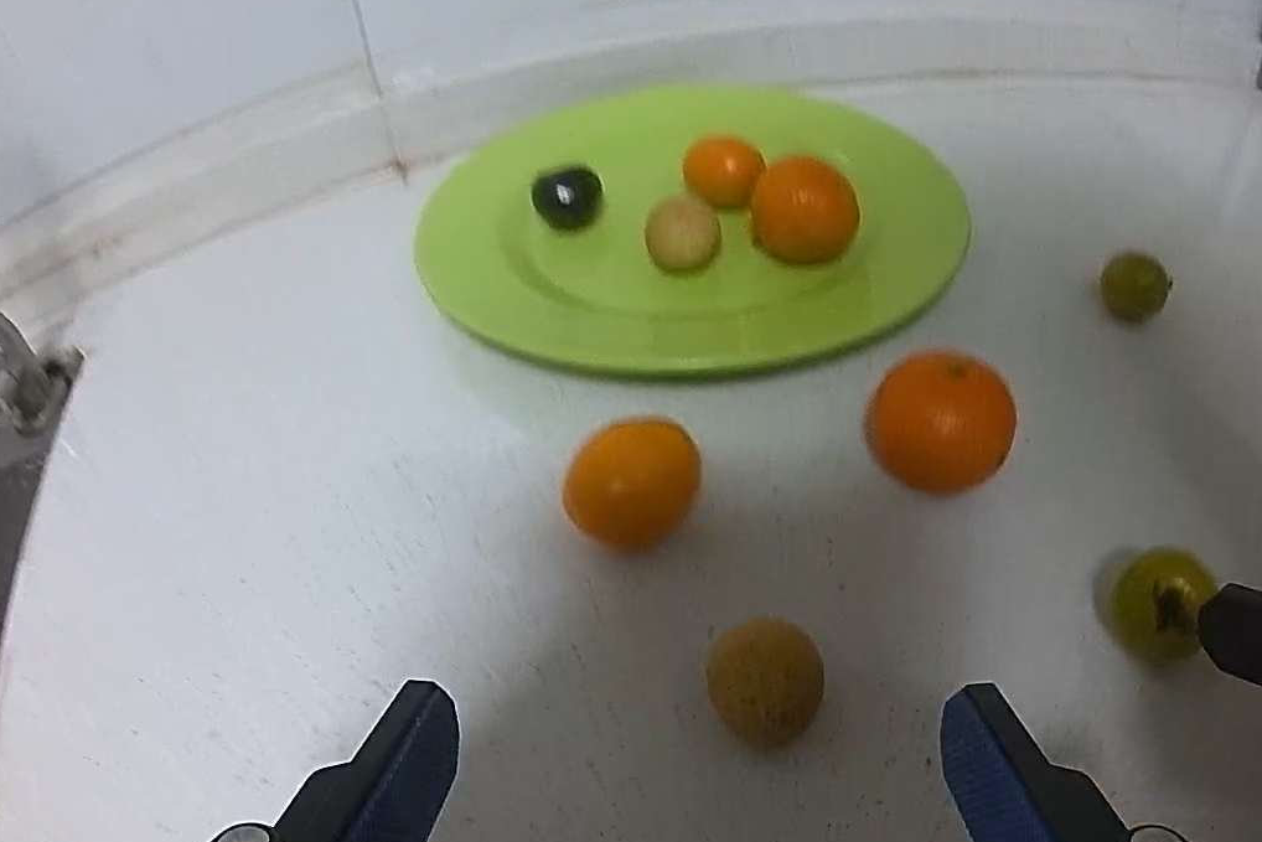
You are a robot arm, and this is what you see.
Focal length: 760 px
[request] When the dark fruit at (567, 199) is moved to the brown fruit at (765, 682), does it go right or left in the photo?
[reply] right
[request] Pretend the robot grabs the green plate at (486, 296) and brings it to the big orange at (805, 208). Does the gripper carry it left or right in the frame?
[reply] right
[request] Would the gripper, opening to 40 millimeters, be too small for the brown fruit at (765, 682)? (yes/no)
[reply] no
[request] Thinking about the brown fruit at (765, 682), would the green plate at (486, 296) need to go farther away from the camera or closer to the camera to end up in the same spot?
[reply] closer
